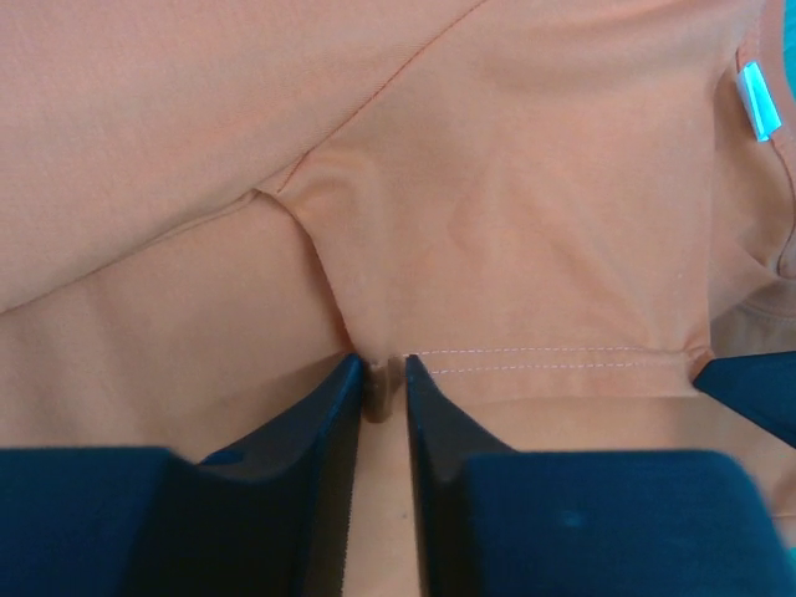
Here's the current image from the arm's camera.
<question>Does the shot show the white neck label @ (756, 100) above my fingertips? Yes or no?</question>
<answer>yes</answer>
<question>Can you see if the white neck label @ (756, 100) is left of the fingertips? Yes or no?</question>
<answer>no</answer>
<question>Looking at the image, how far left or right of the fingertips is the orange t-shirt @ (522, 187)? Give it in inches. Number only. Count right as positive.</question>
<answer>1.8</answer>
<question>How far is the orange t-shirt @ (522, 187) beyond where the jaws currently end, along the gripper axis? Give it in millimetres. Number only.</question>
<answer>51</answer>
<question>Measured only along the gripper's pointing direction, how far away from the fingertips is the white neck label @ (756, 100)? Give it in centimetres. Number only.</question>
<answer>9.7</answer>
